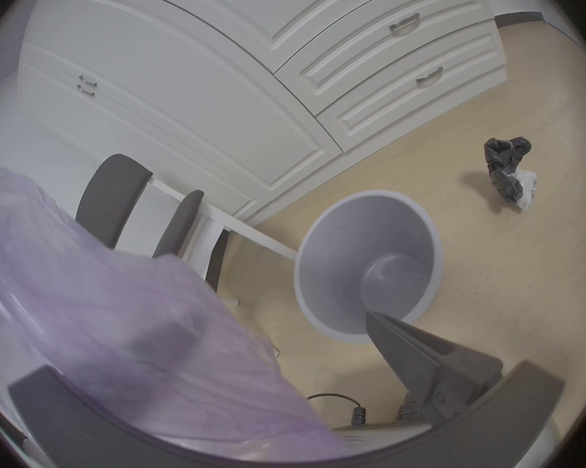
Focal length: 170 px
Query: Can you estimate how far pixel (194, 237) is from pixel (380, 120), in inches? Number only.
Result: 25.8
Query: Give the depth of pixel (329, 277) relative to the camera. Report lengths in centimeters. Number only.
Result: 35.7
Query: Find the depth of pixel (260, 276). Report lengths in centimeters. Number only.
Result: 77.9
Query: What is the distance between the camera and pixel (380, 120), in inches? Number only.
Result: 19.2
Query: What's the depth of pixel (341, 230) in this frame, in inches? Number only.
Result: 13.5
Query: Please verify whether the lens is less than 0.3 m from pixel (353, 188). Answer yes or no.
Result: No
